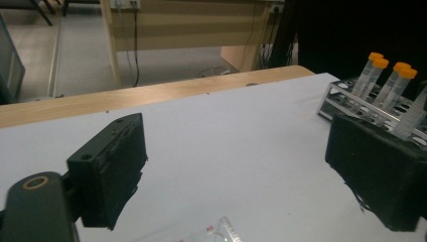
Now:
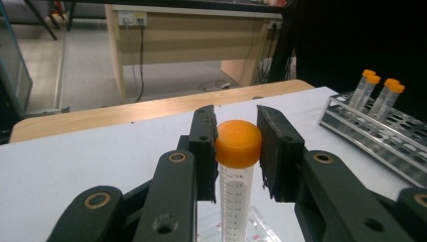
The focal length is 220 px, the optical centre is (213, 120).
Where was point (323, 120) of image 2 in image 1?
[323, 109]
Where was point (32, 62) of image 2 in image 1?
[26, 48]
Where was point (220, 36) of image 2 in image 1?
[218, 21]
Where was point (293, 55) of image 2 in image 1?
[295, 41]
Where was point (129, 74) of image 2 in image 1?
[124, 60]
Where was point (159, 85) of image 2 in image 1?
[156, 72]
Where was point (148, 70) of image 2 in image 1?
[145, 56]
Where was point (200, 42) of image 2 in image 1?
[198, 27]
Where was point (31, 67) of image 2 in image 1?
[25, 53]
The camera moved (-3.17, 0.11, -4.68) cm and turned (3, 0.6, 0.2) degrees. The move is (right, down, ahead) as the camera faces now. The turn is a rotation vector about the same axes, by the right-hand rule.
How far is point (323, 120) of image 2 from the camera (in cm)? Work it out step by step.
In image 1: (323, 109)
Lens distortion: small
Corrected for the turn = (323, 109) rotated by (-3, -0.6, -0.2) degrees = (320, 120)
Disparity in x = 320 - 323 = -3 px, too small to triangulate
Depth by eye: about 48.8 cm
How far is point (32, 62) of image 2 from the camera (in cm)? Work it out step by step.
In image 1: (26, 48)
Lens distortion: small
Corrected for the turn = (26, 48) rotated by (-3, -0.6, -0.2) degrees = (25, 61)
Disparity in x = 25 - 32 = -7 px, too small to triangulate
Depth by eye: about 216.3 cm
